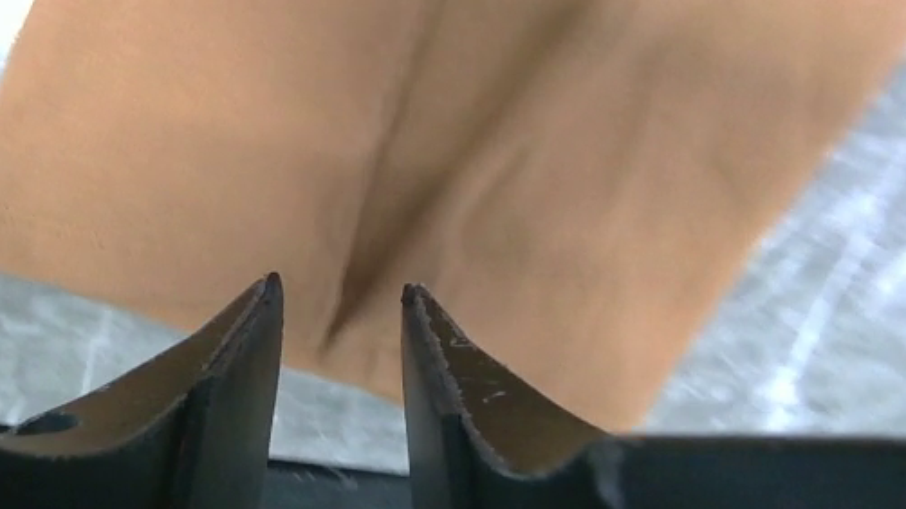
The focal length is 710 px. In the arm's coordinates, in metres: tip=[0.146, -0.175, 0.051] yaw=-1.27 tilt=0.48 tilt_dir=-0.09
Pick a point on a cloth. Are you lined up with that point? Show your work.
Cloth: pixel (513, 46)
Spot straight below the gripper: (315, 208)
Error right in the image ≈ 0.051 m
Error up in the image ≈ 0.042 m
Image right, in the arm's axes = (cos(yaw), sin(yaw)) = (cos(-1.27), sin(-1.27)) = (0.296, -0.955)
Image up, in the arm's axes = (-sin(yaw), cos(yaw)) = (0.955, 0.296)
Move = error right × image right + error up × image up = 0.051 × (0.296, -0.955) + 0.042 × (0.955, 0.296) = (0.055, -0.036) m
Target = tip + move = (0.146, -0.175) + (0.055, -0.036) = (0.201, -0.211) m
Distance to move = √(0.055² + (-0.036)²) = 0.066 m
Lined up (within 0.02 m)? 0.066 ≥ 0.02, so no
